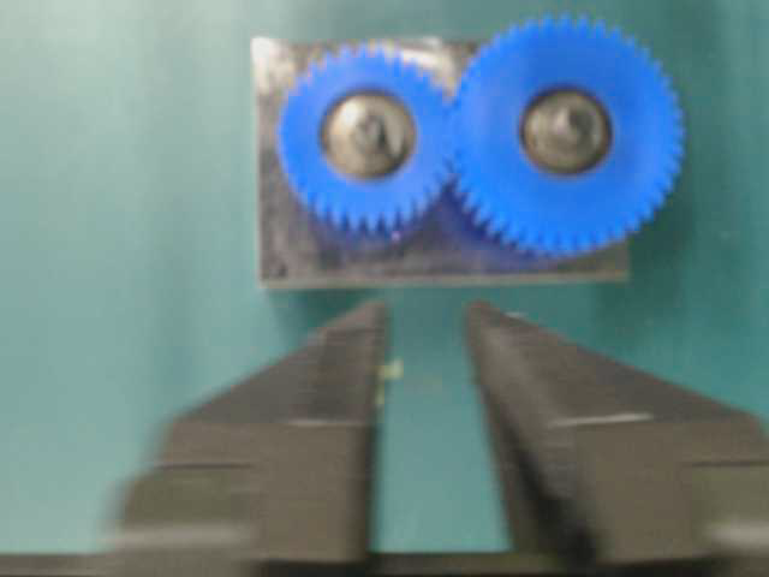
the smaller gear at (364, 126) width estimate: 5.8 centimeters
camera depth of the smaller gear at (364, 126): 27.1 centimeters
